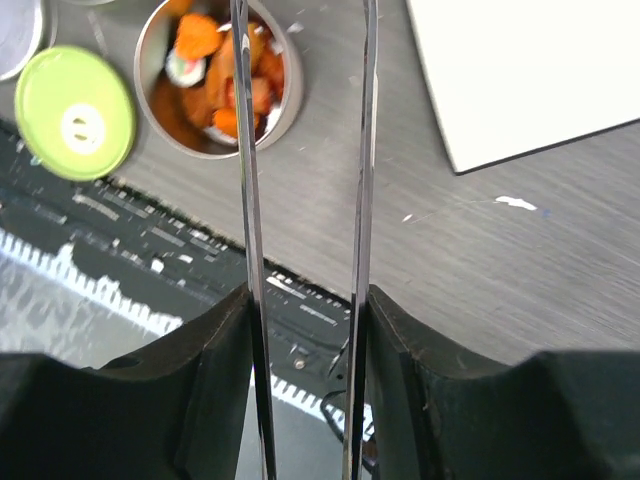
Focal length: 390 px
How big is the gap between the gripper tips and the food near (x=198, y=39) (cm)? Tell me briefly.
Answer:
About 23.0 cm.
How far forward along the tool axis does the lime-green lid sit relative to the gripper's fingertips (cm)? Tell me briefly.
Answer:
Roughly 24.2 cm.
Should the hand be moved left or right to match up with the lime-green lid? Tell me briefly.
Answer:
Going by the photo, left.
